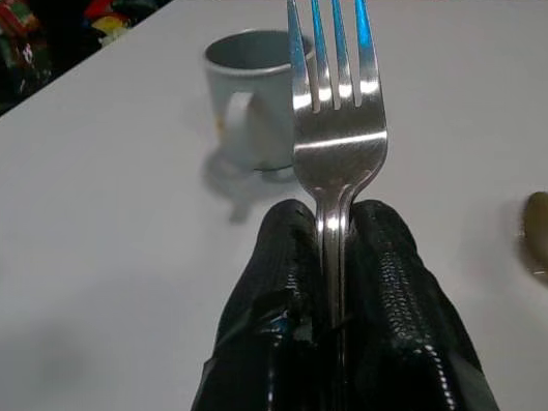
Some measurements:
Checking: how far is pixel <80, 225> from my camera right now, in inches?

The depth is 11.5 inches.

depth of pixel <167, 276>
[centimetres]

It's about 25.1 centimetres away.

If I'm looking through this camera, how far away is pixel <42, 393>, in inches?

Close to 8.2 inches.

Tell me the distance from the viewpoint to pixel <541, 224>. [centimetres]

Close to 22.4 centimetres.

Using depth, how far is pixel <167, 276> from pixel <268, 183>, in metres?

It's about 0.096 metres.

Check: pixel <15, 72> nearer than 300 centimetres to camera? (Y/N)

Y.

